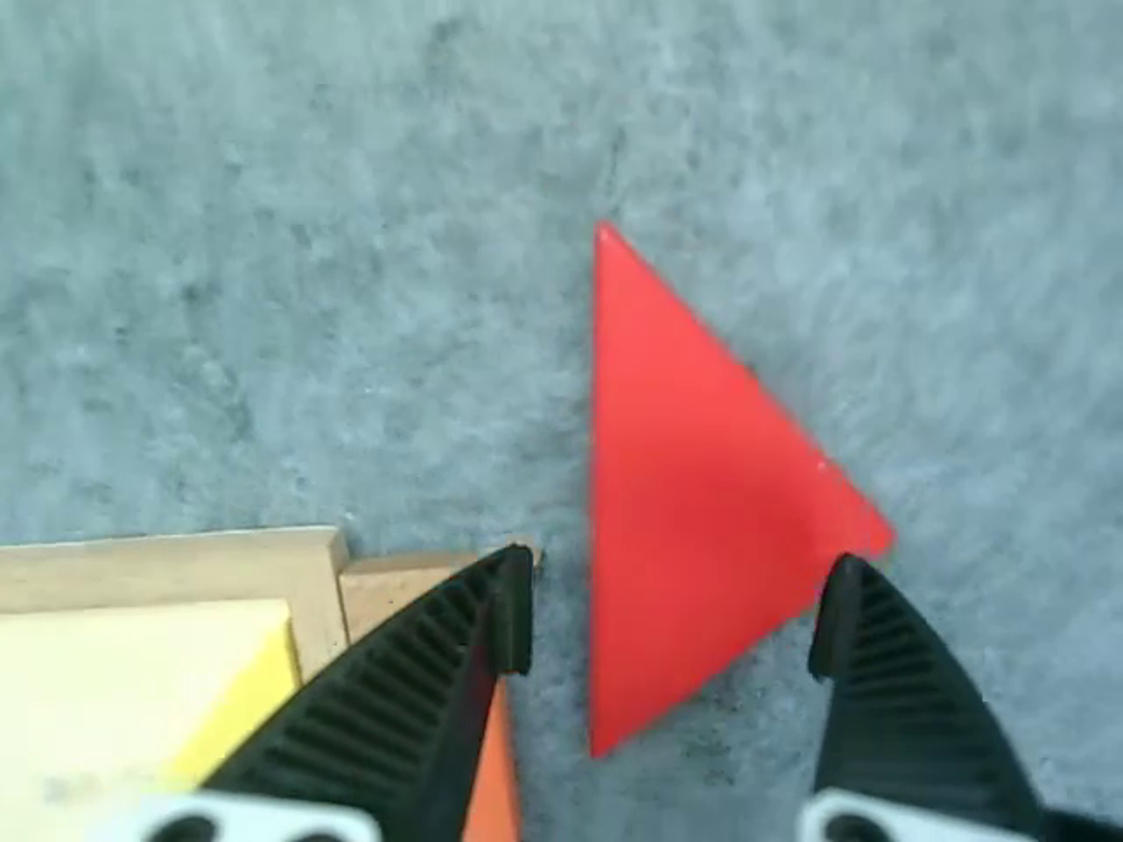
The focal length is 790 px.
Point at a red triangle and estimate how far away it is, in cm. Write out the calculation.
Pixel: (723, 516)
Edge pixels: (592, 490), (855, 490)
Size in the image = 855 - 592 = 263 px
Actual size ≈ 4.3 cm
Depth = focal length · actual size / size in the image = 790 · 4.3 / 263 = 12.9 cm
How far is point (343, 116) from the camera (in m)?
0.12
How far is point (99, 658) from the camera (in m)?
0.15
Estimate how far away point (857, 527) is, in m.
0.13
